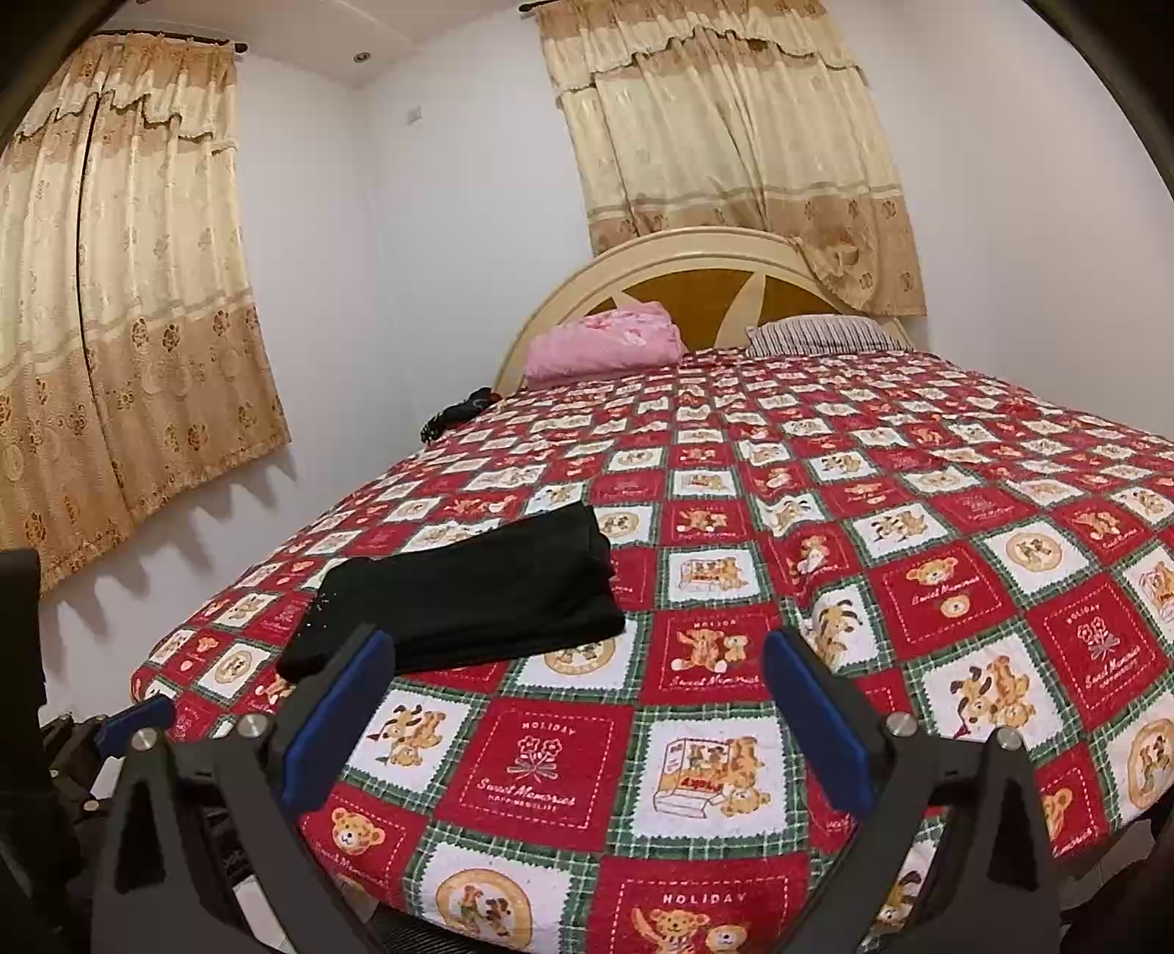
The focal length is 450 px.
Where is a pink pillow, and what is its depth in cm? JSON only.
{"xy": [637, 336], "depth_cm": 149.8}
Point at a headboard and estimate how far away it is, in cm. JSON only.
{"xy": [719, 279], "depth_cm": 163.2}
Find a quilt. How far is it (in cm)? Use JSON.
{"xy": [662, 737], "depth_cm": 22.0}
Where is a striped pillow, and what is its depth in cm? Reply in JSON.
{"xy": [805, 332], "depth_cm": 138.7}
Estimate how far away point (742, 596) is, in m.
0.318
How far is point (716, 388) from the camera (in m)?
1.057
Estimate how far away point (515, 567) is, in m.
0.360
